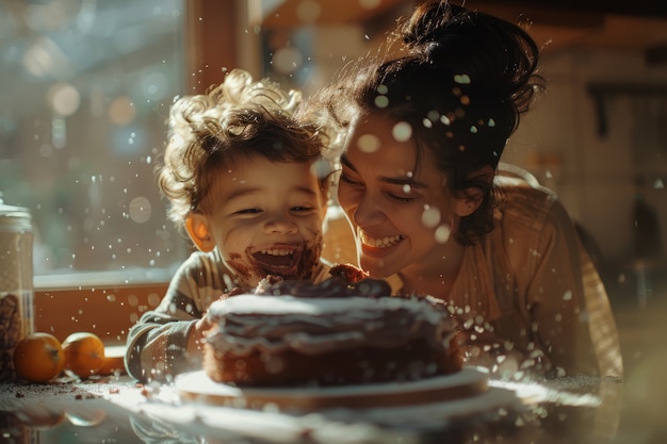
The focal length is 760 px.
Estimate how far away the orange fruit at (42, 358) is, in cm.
82.6
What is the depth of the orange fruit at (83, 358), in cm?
89.5
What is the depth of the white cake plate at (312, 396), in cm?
51.6
